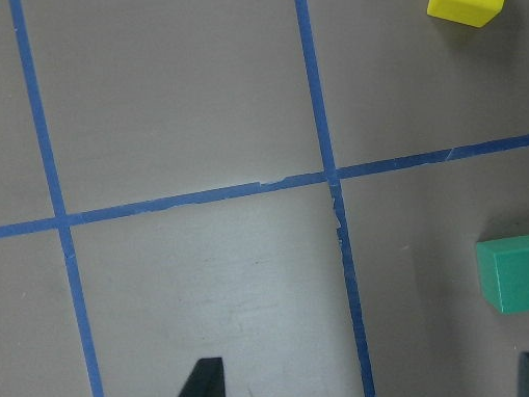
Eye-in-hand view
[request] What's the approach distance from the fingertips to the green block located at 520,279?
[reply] 20.6 centimetres or so.
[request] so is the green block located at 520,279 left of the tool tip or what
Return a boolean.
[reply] False
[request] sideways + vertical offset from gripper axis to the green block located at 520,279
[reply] Shift 13.1 centimetres to the right and 3.1 centimetres down.
